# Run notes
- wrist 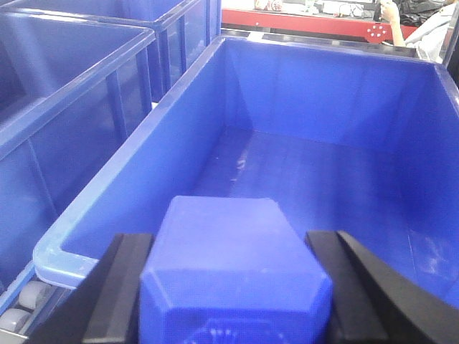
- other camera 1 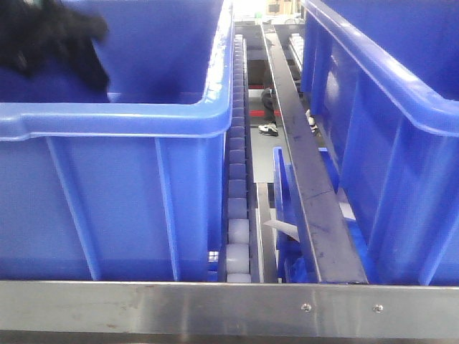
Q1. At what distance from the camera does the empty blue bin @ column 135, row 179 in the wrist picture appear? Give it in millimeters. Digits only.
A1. 345

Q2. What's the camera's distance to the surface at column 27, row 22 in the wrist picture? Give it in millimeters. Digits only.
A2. 655

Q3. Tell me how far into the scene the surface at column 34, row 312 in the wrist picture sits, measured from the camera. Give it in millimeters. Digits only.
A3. 402

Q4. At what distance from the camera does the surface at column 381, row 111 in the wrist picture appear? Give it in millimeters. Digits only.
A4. 576

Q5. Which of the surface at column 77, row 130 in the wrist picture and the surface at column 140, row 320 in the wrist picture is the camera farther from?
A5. surface at column 77, row 130 in the wrist picture

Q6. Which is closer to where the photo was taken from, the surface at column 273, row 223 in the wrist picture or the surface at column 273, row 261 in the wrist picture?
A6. surface at column 273, row 261 in the wrist picture

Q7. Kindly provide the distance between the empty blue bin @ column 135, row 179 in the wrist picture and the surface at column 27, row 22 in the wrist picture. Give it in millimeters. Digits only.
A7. 498

